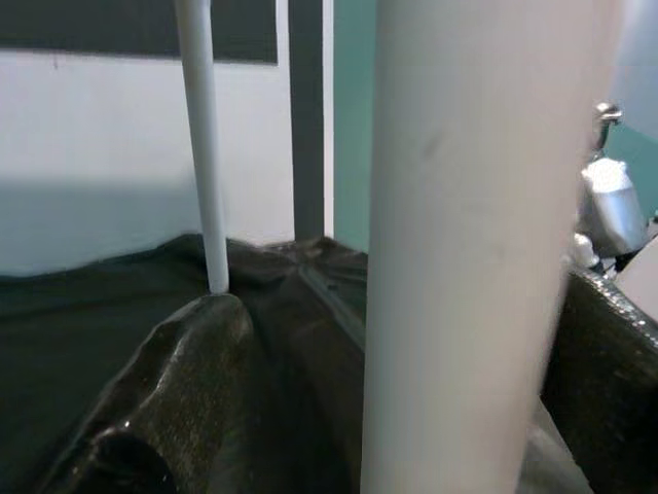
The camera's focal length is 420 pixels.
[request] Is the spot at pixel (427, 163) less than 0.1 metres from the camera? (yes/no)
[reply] Yes
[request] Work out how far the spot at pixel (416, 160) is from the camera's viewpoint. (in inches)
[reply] 2.6 inches, roughly.
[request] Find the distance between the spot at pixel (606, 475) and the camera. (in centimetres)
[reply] It's 6.8 centimetres away.
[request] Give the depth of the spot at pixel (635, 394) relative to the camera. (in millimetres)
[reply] The camera is 62 millimetres from the spot at pixel (635, 394).
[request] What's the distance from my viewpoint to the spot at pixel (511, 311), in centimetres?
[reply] Its depth is about 6.9 centimetres.
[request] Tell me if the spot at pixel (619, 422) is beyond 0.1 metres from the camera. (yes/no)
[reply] No
